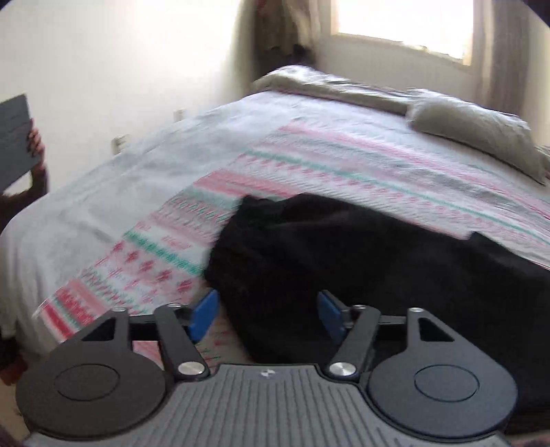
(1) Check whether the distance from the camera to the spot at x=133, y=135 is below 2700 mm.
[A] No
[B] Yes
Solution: [B]
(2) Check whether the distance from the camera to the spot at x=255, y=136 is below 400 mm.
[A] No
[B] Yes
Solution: [A]
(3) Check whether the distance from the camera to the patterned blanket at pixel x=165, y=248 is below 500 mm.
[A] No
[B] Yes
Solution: [B]
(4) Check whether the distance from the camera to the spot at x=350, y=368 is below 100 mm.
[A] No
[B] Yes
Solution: [B]
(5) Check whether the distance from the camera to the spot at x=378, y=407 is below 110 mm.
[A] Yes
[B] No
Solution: [A]
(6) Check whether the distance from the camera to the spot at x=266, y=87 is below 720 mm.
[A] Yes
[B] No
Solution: [B]
